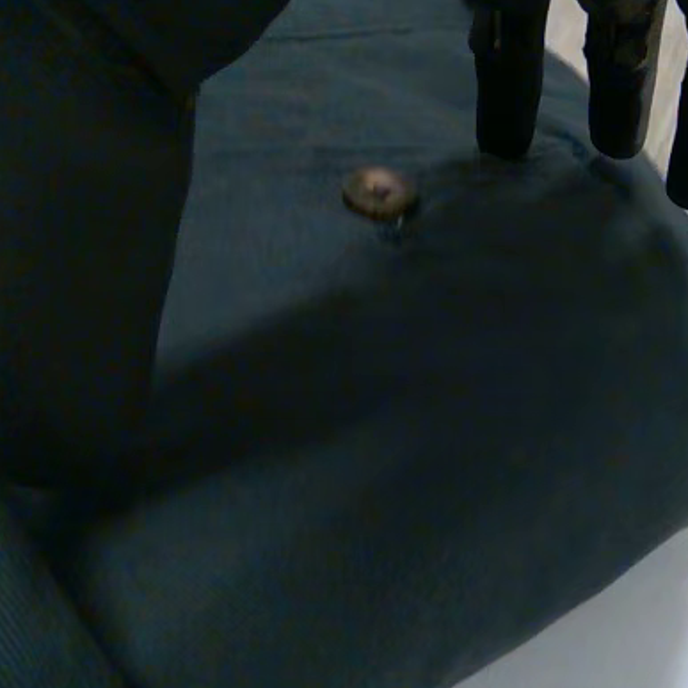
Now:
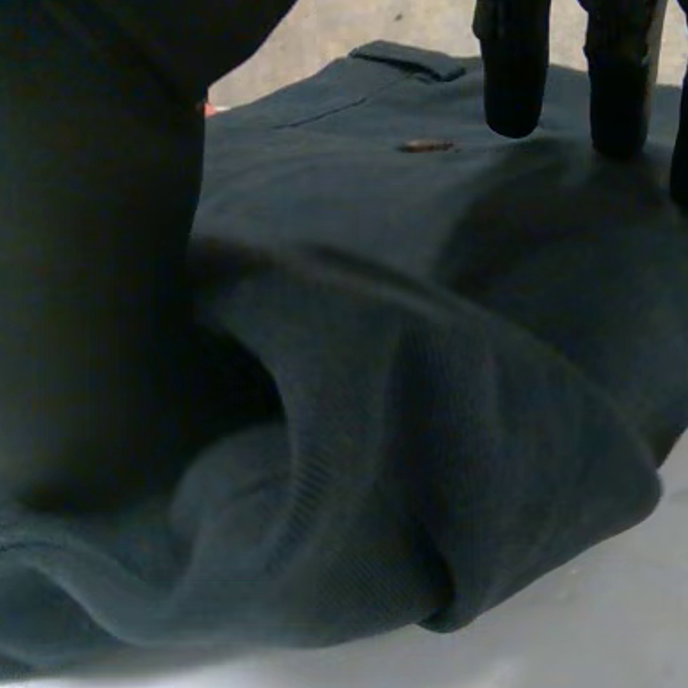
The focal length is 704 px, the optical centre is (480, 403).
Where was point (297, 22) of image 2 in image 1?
out of view
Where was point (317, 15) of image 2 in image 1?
out of view
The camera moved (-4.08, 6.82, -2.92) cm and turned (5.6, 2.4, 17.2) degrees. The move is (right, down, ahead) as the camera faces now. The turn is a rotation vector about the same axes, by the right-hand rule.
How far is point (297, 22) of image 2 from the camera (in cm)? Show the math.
Match in image 1: out of view, so can't triangulate
Estimated depth ≈ 74.5 cm
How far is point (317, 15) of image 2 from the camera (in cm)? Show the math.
Match in image 1: out of view, so can't triangulate
Estimated depth ≈ 73.1 cm
